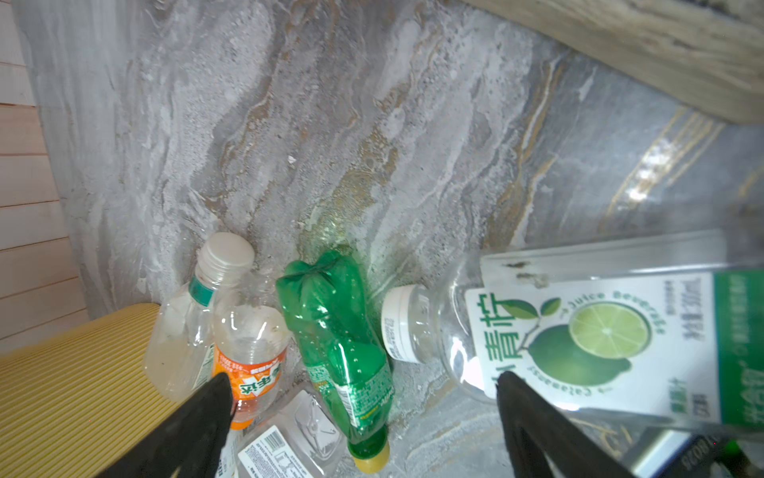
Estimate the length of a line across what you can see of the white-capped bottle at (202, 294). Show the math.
Physical size ≈ 16.4 cm
Edge pixels: (165, 396), (226, 232)
Size in pixels = √((226 − 165)² + (396 − 232)²) = 175 px
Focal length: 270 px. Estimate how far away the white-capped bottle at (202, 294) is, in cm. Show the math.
Depth = focal length × physical size / size in pixels = 270 × 16.4 / 175 = 25.3 cm
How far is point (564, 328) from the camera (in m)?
0.108
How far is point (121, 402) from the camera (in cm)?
28.0
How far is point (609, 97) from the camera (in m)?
0.113
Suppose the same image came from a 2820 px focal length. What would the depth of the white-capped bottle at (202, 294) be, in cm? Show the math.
Depth = focal length × physical size / size in pixels = 2820 × 16.4 / 175 = 264.3 cm
